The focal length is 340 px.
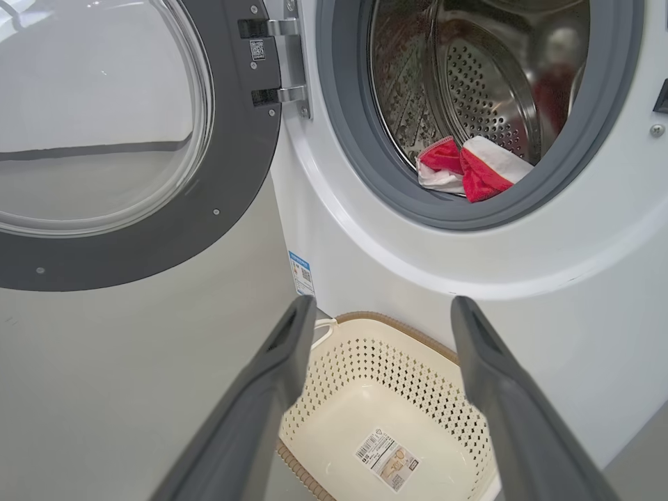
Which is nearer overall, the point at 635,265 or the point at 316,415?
the point at 635,265

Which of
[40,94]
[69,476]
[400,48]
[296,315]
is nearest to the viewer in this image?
[296,315]

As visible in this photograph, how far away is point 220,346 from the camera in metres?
0.70

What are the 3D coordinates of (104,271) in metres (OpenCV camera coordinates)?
(-0.283, 0.027, 0.445)

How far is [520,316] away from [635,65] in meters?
0.23

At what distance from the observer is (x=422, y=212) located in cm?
41.3

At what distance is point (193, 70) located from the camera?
405 mm

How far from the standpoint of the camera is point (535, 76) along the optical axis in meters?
0.57

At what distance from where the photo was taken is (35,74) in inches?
13.98

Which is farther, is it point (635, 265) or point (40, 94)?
point (40, 94)

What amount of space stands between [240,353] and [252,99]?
0.46 meters

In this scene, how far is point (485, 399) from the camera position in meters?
0.07

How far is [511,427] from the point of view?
6.0 centimetres

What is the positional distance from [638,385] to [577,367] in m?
0.05

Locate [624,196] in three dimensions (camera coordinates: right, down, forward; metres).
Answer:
(0.228, -0.044, 0.246)

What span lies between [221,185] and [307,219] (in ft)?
0.51

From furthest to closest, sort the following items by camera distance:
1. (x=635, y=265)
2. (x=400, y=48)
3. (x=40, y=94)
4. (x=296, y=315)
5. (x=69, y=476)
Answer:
(x=400, y=48) → (x=69, y=476) → (x=40, y=94) → (x=635, y=265) → (x=296, y=315)

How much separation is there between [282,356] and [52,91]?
0.43m

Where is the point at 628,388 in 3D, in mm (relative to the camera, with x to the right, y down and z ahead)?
(277, 129, 279)

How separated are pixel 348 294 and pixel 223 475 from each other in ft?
1.77

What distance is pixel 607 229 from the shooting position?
263mm

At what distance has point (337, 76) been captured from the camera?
443 mm

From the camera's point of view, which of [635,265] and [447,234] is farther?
[447,234]
